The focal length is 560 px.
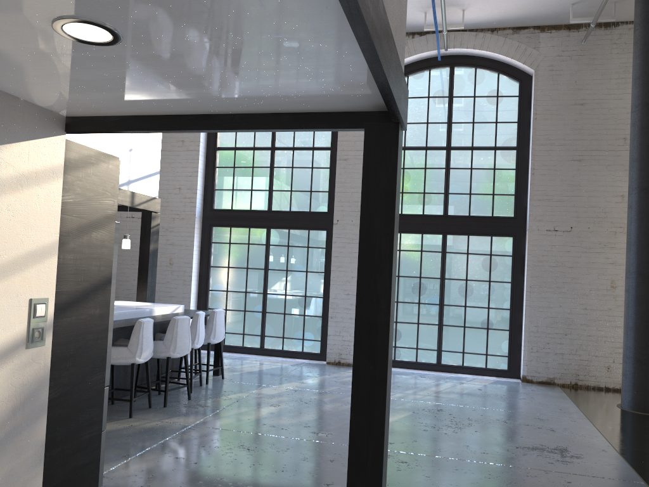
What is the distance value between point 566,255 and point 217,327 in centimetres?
519

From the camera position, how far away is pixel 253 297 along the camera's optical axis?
387 inches

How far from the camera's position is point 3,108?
2.67m

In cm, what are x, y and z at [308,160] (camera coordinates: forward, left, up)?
(971, 28, 159)

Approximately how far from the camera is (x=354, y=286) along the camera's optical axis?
9095 mm

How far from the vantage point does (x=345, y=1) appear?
143 cm

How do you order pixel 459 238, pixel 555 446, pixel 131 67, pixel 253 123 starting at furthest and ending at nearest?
pixel 459 238 > pixel 555 446 > pixel 253 123 > pixel 131 67

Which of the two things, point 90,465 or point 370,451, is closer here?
point 370,451

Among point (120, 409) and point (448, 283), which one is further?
point (448, 283)

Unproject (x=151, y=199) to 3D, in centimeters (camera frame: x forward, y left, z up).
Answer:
(759, 234, 71)

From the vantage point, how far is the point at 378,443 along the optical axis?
97.4 inches

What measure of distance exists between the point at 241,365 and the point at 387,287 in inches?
255

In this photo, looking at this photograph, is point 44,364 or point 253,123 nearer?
point 253,123

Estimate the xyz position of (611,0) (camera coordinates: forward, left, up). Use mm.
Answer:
(7730, -3953, 3454)

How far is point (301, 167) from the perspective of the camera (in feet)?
31.9

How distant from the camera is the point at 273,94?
250 cm

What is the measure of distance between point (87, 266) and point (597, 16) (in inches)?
287

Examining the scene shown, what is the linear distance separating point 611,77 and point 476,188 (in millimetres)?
2484

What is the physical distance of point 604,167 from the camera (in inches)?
326

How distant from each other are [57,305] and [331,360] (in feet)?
20.8

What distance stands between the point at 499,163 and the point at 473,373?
3351 millimetres

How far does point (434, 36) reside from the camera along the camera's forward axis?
8.96 meters

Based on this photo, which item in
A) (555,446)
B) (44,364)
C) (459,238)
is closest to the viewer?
(44,364)
